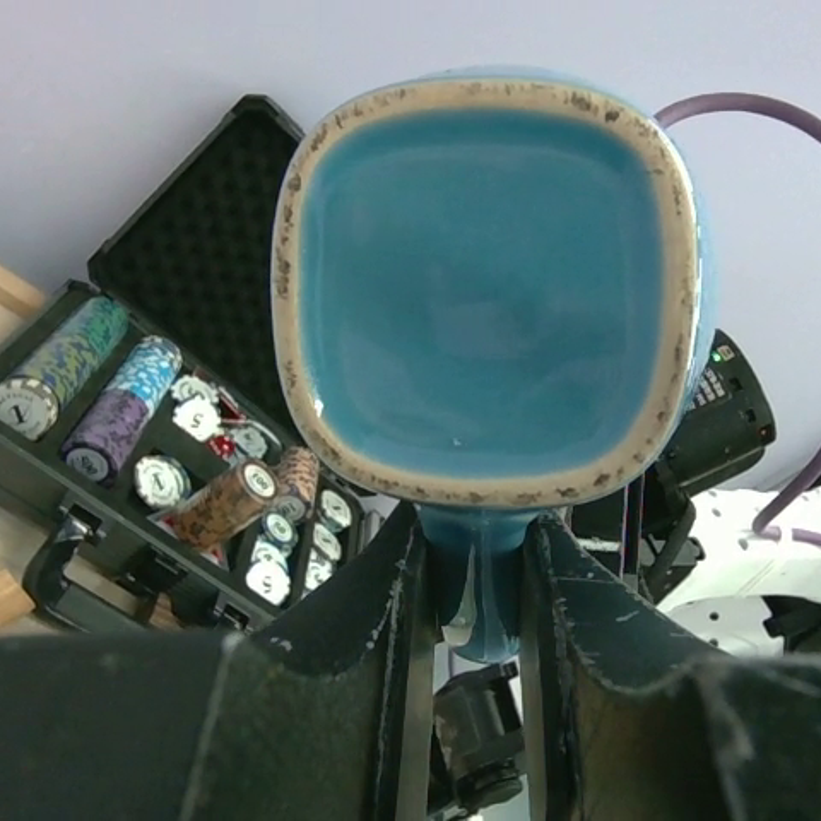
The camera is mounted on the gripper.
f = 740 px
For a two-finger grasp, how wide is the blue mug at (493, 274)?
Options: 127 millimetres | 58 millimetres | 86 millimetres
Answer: 58 millimetres
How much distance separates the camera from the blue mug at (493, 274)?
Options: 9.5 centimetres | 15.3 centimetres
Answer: 9.5 centimetres
